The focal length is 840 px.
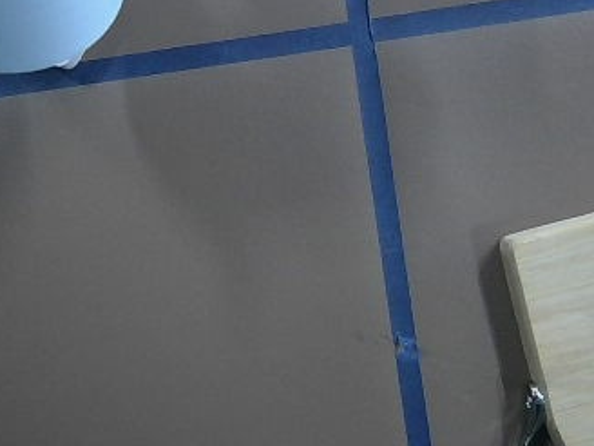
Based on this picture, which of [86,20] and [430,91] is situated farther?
[430,91]

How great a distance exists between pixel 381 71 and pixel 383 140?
0.094 feet

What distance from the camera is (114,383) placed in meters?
0.352

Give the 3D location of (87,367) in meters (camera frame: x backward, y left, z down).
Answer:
(-0.351, 0.087, 0.060)

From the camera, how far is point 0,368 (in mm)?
350

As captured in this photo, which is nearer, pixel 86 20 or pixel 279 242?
pixel 86 20

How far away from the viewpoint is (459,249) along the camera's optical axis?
35.5cm

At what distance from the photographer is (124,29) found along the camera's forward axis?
1.131 feet

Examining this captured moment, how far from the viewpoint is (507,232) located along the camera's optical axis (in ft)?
1.167

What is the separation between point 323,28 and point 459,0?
5.7 centimetres

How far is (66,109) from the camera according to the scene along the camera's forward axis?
34.5 cm

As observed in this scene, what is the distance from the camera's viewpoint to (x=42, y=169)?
346 mm

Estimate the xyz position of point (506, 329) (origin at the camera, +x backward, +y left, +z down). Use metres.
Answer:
(-0.358, -0.088, 0.045)

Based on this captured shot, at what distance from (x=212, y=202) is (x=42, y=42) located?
12.2cm

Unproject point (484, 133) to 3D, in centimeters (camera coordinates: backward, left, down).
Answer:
(-35.3, -7.8, -3.8)

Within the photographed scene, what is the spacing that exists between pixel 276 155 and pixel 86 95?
0.270 feet

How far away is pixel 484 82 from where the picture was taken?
1.154 ft

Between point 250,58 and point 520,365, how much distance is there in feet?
0.563

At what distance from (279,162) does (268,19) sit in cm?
5.9

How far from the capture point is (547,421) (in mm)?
355
